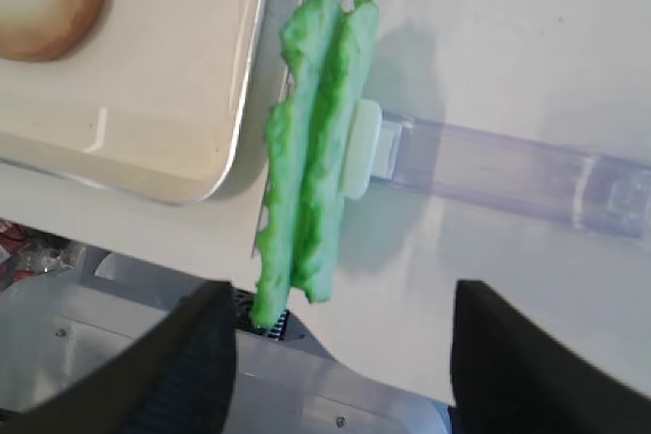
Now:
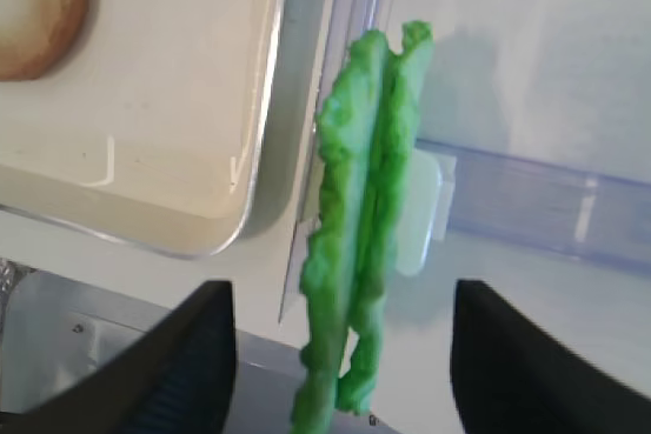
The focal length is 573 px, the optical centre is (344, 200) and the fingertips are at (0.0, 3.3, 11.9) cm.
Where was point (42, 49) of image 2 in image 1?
[64, 32]
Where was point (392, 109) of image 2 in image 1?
[339, 44]
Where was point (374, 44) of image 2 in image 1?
out of view
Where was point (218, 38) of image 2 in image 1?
[209, 27]
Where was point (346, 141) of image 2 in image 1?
[301, 47]
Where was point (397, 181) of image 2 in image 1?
[340, 87]
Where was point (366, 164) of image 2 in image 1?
[317, 76]
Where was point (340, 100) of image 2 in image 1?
[298, 23]
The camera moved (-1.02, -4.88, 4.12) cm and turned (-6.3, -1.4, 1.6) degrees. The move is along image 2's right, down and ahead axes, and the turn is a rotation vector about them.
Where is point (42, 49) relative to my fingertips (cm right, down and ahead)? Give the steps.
In image 1: (64, 32)
Lens distortion: small
With the camera's turn undone = (64, 32) rotated by (6.3, 1.4, -1.6) degrees = (65, -28)
Parallax in y = -28 - 49 = -77 px
Pixels from centre = -28 - 200 = -228 px
Depth = (focal length * move down - pixels from centre * move ahead) / parallax = (573 * (-4.88) - (-228) * 4.12) / (-77) = (-2796.24 - (-939.36)) / (-77) = -1856.88 / (-77) = 24.1 cm
Right of the camera ≈ -12.5 cm
Down from the camera ≈ -6.3 cm
From the fingertips = (right, down, depth) - fingertips = (-12.5, -6.3, 24.1) - (0.0, 3.3, 11.9) = (-12.5, -9.6, 12.2) cm
Between the fingers? no
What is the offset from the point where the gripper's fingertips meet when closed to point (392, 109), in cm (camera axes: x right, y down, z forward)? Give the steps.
In image 1: (339, 44)
Lens distortion: small
With the camera's turn undone = (339, 44) rotated by (6.3, 1.4, -1.6) degrees = (348, -26)
Parallax in y = -26 - 109 = -135 px
Pixels from centre = -26 - 200 = -226 px
Depth = (focal length * move down - pixels from centre * move ahead) / parallax = (573 * (-4.88) - (-226) * 4.12) / (-135) = (-2796.24 - (-931.12)) / (-135) = -1865.12 / (-135) = 13.8 cm
Right of the camera = (x - centre x) * depth / focal length = (392 - 344) * 13.8 / 573 = 1.2 cm
Down from the camera = (y - centre y) * depth / focal length = (109 - 200) * 13.8 / 573 = -2.2 cm
From the fingertips = (right, down, depth) - fingertips = (1.2, -2.2, 13.8) - (0.0, 3.3, 11.9) = (1.2, -5.5, 1.9) cm
Between the fingers? no
